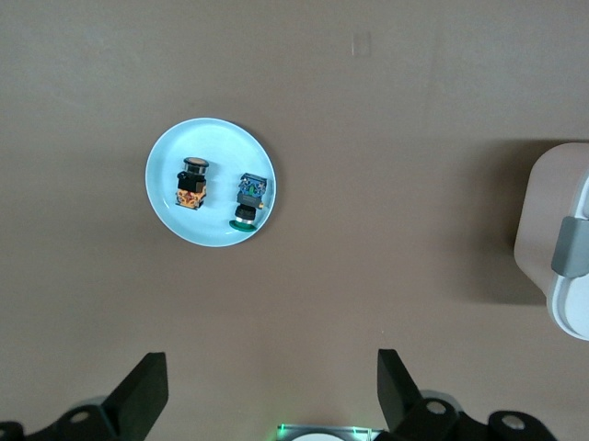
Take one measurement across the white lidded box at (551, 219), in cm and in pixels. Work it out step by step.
True span: about 21.2 cm
Opposite edges: (551, 149), (551, 316)
Span in the image = 316 - 149 = 167 px
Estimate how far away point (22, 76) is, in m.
0.48
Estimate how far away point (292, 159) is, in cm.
50.5
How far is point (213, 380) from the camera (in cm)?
63.7
